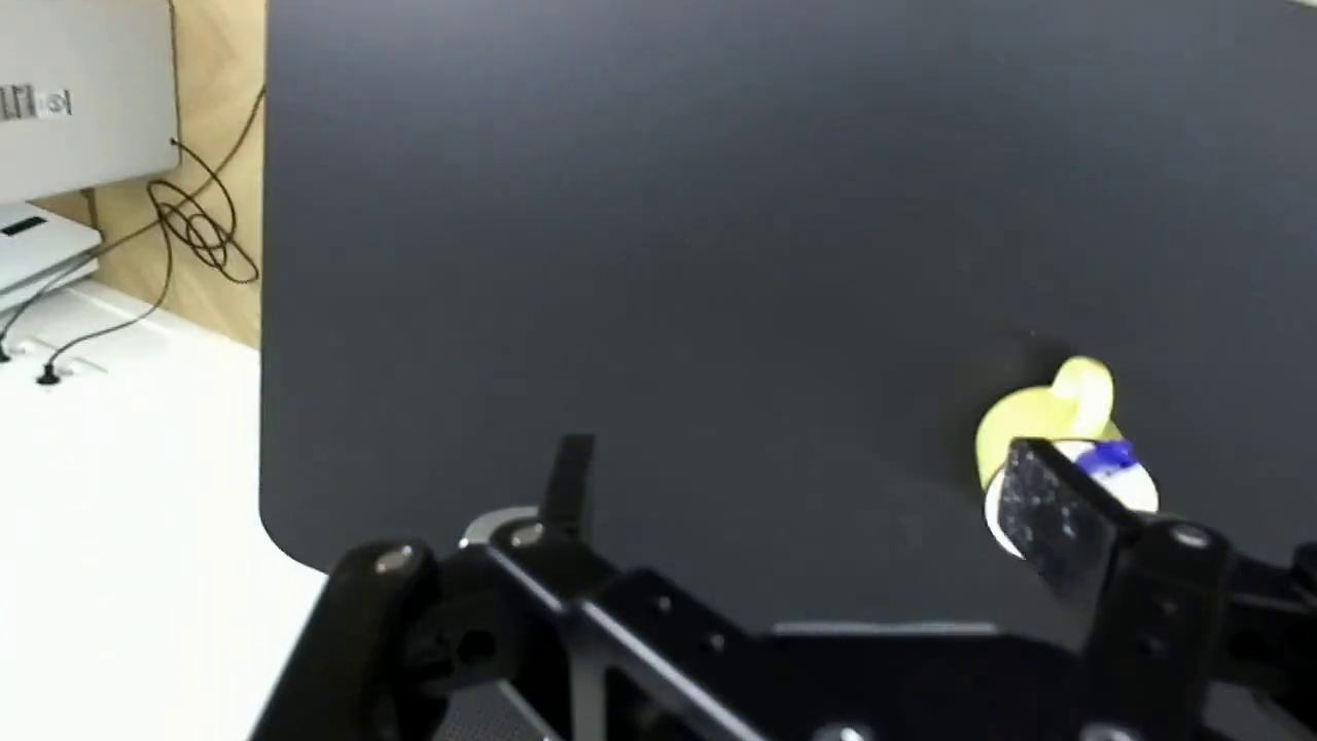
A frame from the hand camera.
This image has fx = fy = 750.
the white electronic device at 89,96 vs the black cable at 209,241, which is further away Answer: The black cable
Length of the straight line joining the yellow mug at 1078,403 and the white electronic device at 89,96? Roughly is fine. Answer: 1.70 metres
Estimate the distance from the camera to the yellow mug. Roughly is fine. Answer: 0.46 metres
